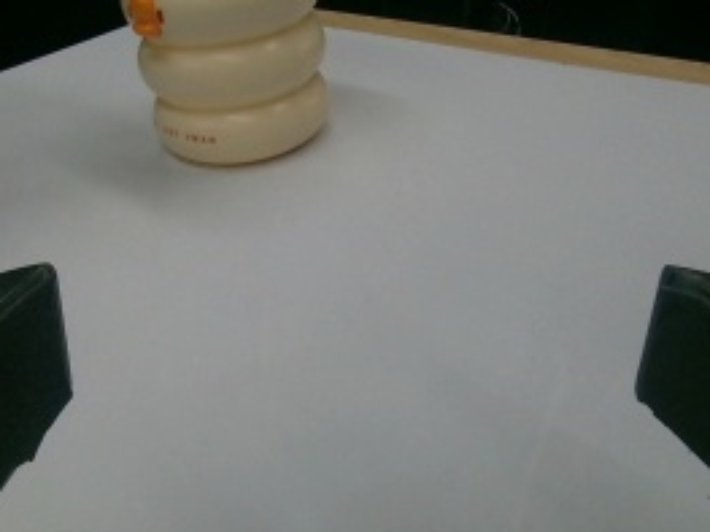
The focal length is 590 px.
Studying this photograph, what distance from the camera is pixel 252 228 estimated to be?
0.269 meters

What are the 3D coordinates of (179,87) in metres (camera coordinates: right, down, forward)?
(-0.088, -0.089, 0.287)

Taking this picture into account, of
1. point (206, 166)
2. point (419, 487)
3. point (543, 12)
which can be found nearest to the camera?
point (419, 487)

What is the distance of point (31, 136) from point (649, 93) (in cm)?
38.4

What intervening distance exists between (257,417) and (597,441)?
102 millimetres

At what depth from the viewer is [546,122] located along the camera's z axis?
0.339m

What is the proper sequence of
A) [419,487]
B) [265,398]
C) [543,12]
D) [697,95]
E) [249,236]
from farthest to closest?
[543,12], [697,95], [249,236], [265,398], [419,487]

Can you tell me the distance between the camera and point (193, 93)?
28.7 centimetres

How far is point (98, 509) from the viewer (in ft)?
0.530

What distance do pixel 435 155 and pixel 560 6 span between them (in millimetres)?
1720

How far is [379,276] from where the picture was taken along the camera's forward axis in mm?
239

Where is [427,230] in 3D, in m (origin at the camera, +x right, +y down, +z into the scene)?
(0.031, -0.015, 0.262)

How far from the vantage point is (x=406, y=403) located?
7.41 inches

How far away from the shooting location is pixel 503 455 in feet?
0.567

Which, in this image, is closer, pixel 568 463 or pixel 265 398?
pixel 568 463

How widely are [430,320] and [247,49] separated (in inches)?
6.25

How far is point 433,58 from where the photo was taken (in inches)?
17.03

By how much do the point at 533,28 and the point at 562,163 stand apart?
1.784m

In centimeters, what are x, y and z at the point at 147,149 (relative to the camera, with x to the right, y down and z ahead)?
(-12.4, -6.9, 34.0)

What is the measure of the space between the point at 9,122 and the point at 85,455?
0.986 feet

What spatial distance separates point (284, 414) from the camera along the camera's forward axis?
18.6 cm

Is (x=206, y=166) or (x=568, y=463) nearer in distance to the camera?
(x=568, y=463)

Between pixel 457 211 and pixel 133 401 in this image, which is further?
pixel 457 211
